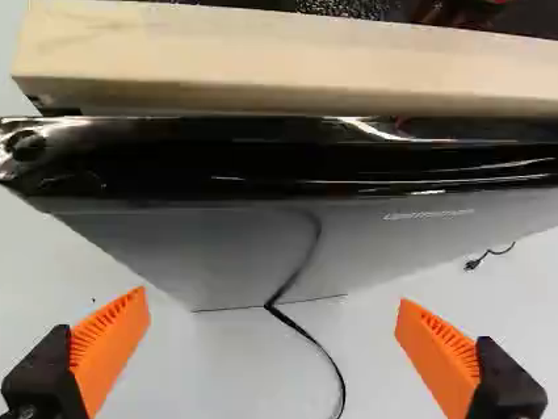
Let me know the depth of the point at (460, 41). [centimetres] Digits only.
20.4

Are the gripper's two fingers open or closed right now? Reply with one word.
Open

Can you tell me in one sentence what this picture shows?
A gripper with two orange ribbed fingers is near a glossy black-edged object with a grey face, with a pale wooden bar above it and a dark cord-like line running down to a white surface.

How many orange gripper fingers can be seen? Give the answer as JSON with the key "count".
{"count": 2}

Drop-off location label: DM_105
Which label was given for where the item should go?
The item should go to the location labelled DM_105.

Could you tell me how far apart the pale wooden strip at (330, 59) and the point at (460, 41) really are in centimetres? Digits only.
8.9

